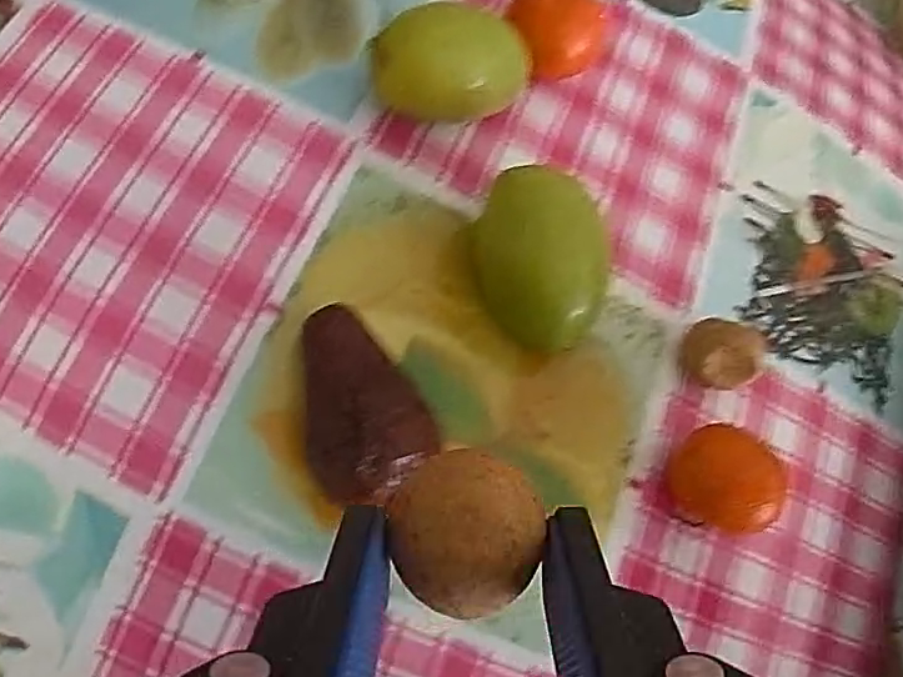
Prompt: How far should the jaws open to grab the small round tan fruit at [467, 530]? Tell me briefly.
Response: Best guess: 2.4cm.

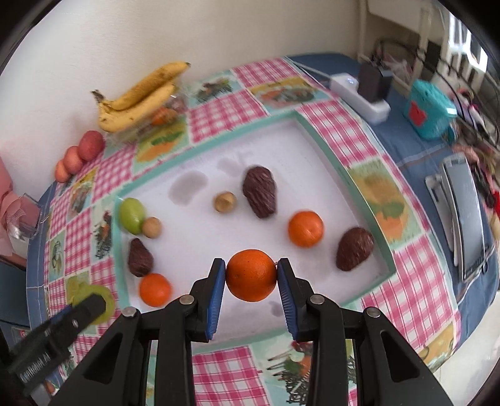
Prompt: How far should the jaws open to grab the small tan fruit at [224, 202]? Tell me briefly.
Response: Best guess: 2.5cm.

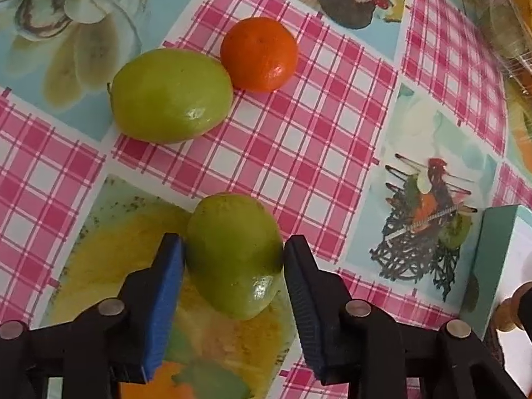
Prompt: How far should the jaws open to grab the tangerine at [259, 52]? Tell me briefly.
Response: Best guess: 3.5cm.

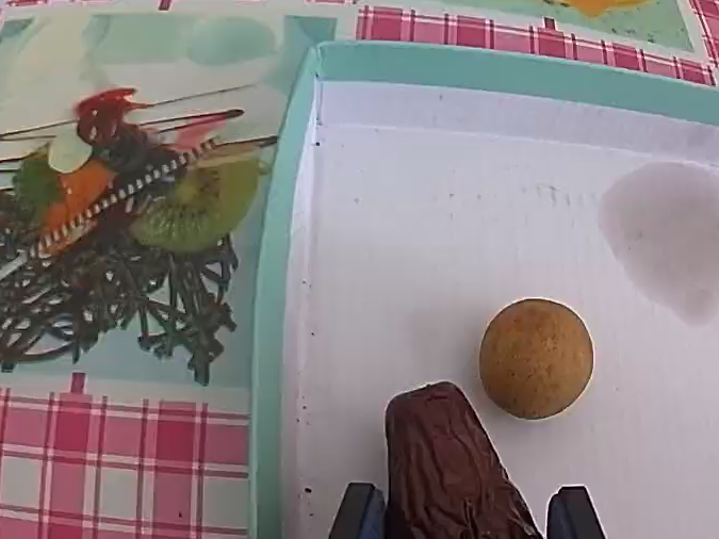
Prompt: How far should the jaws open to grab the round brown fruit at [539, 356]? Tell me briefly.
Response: Best guess: 2.4cm.

